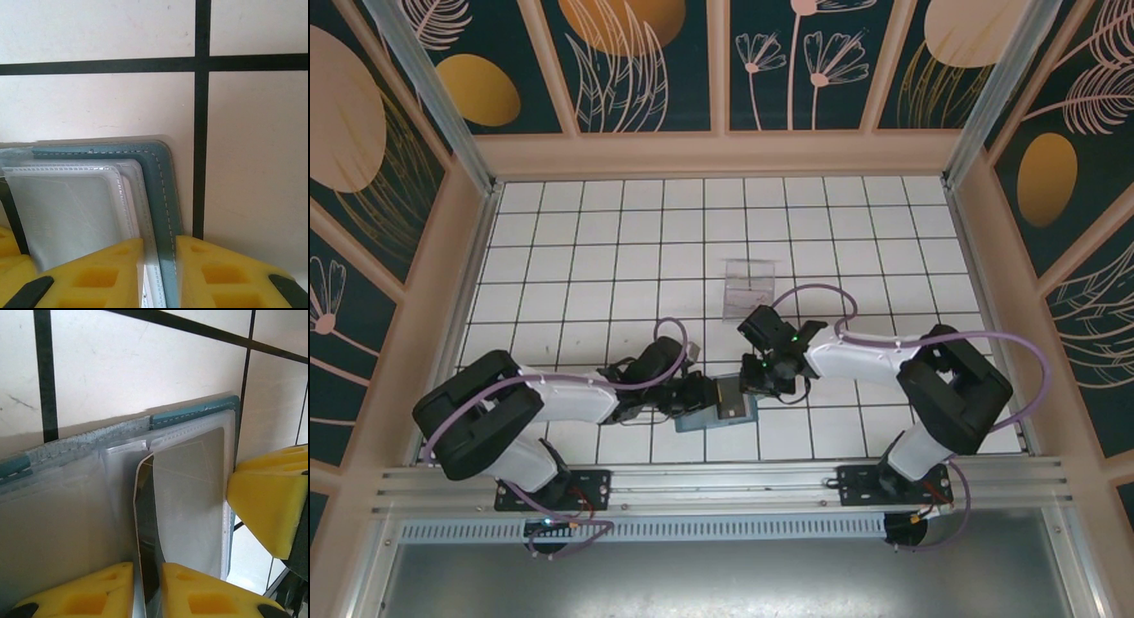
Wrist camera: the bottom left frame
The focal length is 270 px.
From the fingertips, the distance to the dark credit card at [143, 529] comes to 0.017 metres.
